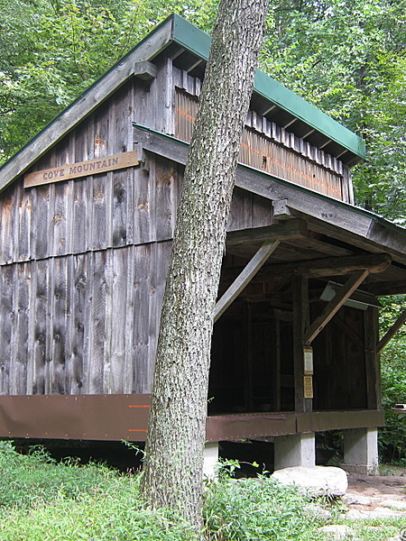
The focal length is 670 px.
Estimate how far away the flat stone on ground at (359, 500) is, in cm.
817.2
